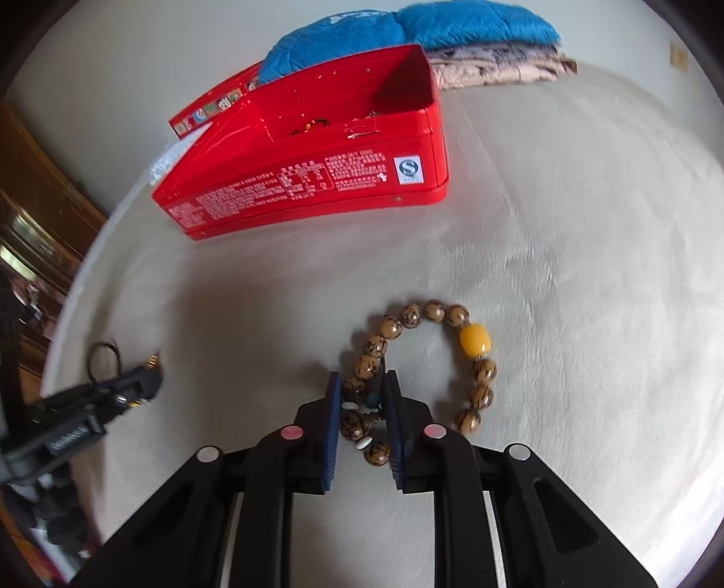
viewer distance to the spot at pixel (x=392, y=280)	151 mm.
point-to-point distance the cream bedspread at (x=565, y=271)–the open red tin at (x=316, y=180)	159 mm.
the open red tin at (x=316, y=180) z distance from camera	164 mm.
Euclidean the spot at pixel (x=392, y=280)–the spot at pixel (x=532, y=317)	77 mm.
